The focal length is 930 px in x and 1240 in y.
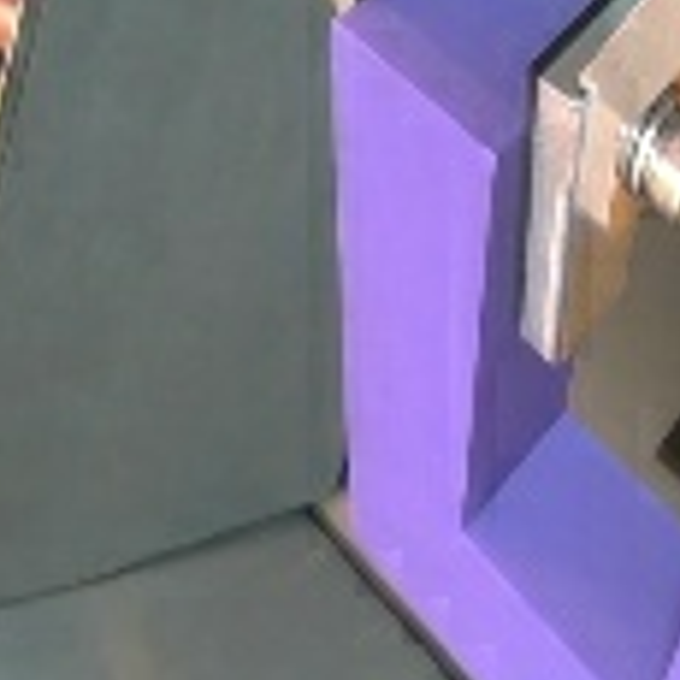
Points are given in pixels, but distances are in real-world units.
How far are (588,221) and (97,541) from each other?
443 millimetres

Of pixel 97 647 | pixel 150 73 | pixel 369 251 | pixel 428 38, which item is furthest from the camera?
pixel 97 647

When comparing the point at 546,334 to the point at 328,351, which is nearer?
the point at 546,334

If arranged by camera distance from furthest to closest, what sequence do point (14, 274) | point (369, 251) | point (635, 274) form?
point (14, 274) → point (635, 274) → point (369, 251)

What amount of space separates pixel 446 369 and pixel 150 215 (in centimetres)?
34.6

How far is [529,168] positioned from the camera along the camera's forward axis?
0.122 m

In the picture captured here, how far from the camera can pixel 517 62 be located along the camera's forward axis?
12.4 cm

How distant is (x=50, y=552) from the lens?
0.525m

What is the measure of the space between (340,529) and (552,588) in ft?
1.214

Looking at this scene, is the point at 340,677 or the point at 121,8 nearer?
the point at 121,8

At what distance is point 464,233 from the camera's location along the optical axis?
12.8 centimetres

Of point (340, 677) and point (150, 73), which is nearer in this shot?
point (150, 73)

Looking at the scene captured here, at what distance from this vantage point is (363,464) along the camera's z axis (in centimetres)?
18.3

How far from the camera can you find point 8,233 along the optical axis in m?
0.475

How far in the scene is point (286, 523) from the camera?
53.2cm

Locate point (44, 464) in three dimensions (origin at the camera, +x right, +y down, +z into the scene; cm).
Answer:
(-15.7, 5.1, 51.0)

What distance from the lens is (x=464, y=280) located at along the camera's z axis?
0.132 m

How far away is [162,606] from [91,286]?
13.8cm

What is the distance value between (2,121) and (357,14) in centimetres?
37.0

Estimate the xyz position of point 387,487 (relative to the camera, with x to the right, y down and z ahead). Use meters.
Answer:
(0.010, 0.022, 0.180)

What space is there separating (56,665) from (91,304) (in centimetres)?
15.1

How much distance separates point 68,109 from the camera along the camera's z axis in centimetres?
45.6

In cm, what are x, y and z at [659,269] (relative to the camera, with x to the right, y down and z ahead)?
(14.7, -2.4, 41.3)
